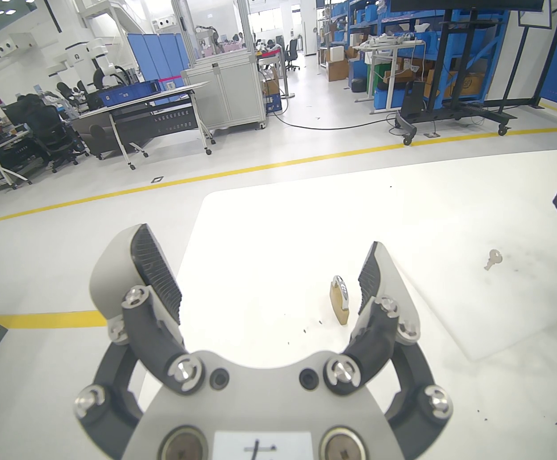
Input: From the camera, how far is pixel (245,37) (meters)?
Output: About 2.36 m.
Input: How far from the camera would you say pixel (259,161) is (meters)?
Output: Maybe 2.22 m.
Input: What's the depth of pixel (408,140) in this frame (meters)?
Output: 2.03 m or so.
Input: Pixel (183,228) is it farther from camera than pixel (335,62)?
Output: no
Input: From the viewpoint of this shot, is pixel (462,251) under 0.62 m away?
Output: yes
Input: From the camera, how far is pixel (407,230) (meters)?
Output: About 0.36 m from the camera.
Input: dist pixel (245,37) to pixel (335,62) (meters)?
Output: Estimated: 3.05 m.
